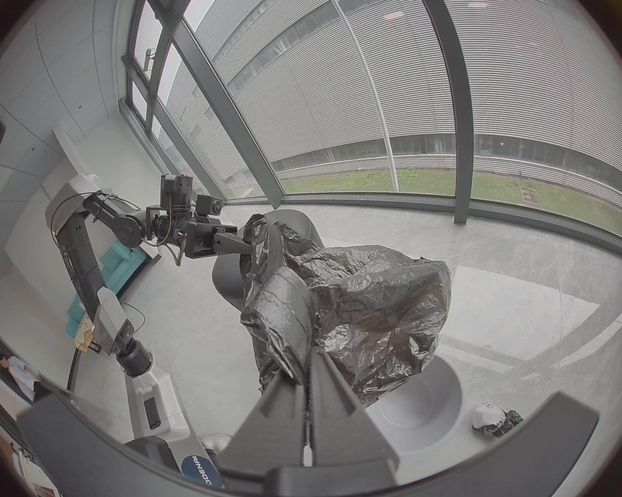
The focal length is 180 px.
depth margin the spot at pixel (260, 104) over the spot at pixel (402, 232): 153 mm
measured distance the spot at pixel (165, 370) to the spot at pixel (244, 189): 1823 mm
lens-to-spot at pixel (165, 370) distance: 769 mm
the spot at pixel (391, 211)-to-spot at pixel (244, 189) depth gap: 930 mm
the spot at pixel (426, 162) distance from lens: 747 mm
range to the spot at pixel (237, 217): 1923 mm
